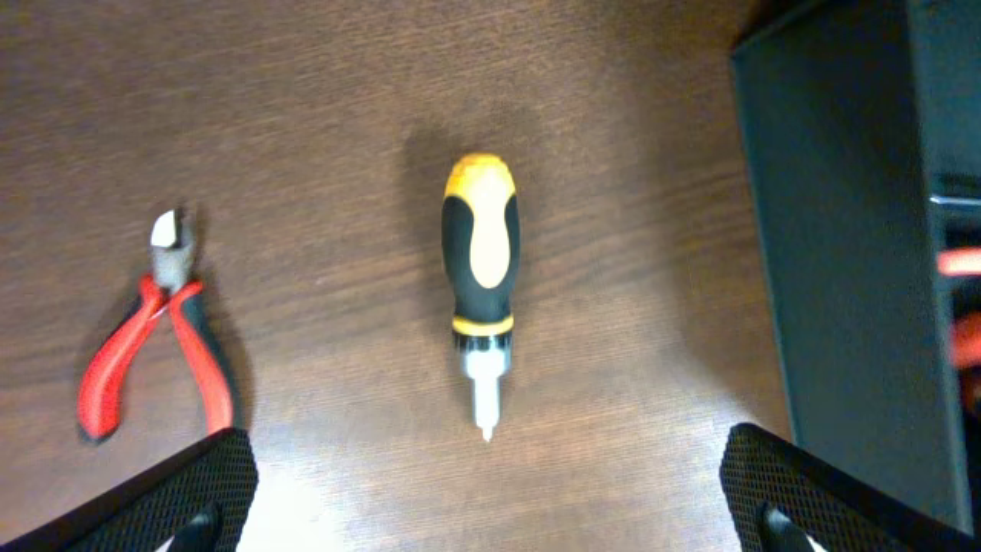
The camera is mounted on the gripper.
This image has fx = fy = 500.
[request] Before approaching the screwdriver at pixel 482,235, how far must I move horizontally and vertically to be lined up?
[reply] Left by 0.2 cm, then up by 0.7 cm
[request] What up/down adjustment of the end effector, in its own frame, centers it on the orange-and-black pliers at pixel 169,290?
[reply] Down by 2.3 cm
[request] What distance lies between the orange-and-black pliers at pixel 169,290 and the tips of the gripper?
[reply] 17.4 cm
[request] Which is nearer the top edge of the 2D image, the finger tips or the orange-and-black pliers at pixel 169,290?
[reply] The orange-and-black pliers at pixel 169,290
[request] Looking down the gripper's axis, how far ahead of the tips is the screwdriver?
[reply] 9.7 cm
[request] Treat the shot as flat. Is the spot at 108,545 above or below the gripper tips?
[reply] Below
